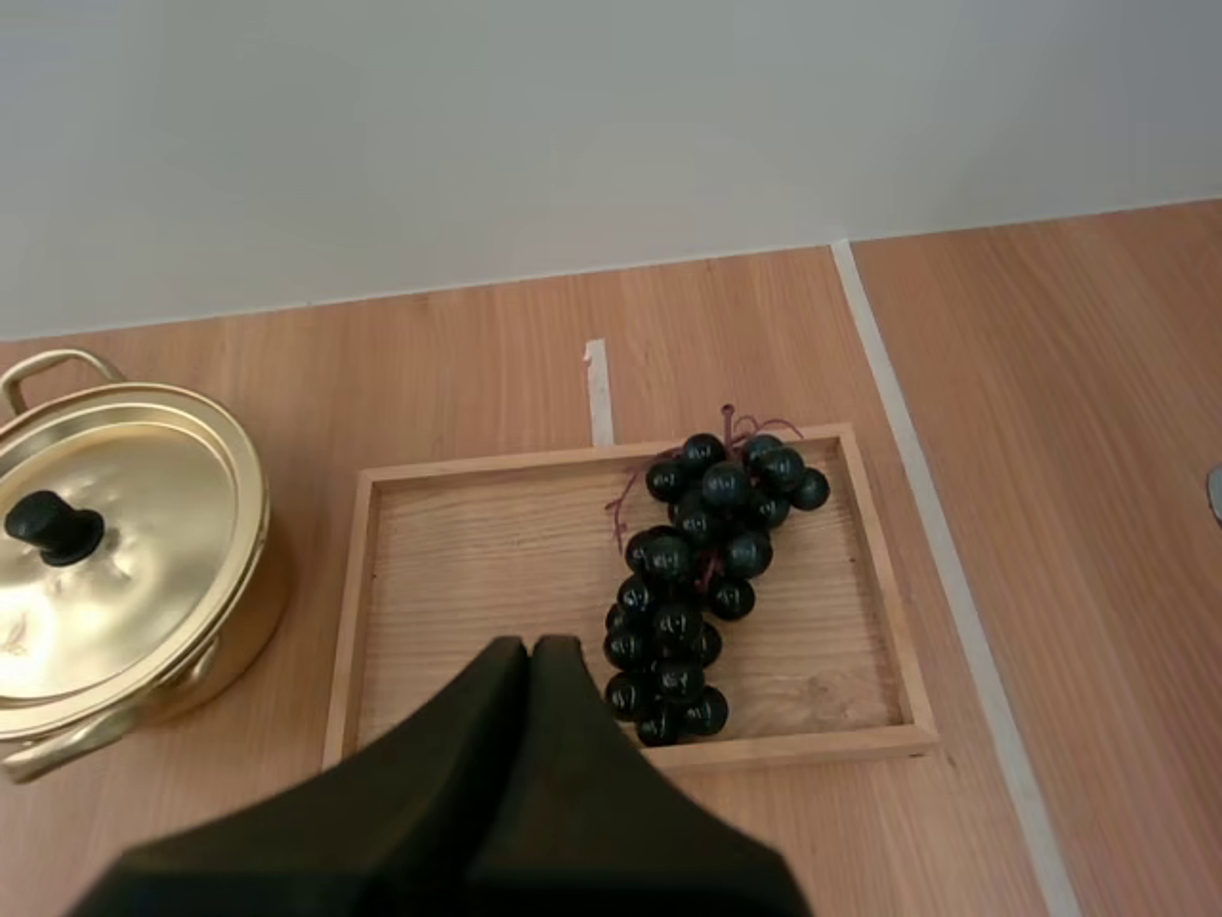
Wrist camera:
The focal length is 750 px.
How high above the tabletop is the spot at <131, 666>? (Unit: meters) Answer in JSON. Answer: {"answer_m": 0.072}
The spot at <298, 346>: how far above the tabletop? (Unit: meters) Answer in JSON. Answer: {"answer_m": 0.000}
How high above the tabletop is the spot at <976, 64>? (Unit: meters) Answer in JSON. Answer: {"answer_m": 0.112}
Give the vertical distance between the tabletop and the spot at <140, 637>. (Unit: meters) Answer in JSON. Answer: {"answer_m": 0.071}
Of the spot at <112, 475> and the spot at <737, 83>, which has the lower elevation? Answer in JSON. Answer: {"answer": "spot at <112, 475>"}
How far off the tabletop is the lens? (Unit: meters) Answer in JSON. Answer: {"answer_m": 0.352}
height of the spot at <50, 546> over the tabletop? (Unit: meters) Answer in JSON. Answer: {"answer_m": 0.088}
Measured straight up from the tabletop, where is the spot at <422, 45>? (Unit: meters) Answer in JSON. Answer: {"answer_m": 0.158}
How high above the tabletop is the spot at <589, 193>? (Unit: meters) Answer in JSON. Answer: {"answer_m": 0.060}
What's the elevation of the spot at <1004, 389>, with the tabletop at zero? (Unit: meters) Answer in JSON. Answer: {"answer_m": 0.000}
